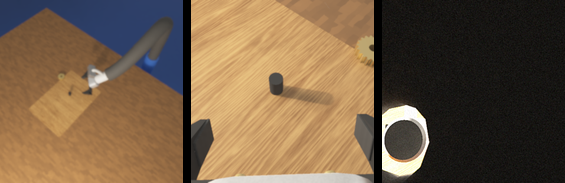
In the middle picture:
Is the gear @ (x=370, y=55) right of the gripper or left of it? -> right
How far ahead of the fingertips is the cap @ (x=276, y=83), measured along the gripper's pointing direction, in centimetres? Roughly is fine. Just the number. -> 10
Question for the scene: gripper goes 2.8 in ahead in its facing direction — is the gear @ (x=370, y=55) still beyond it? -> yes
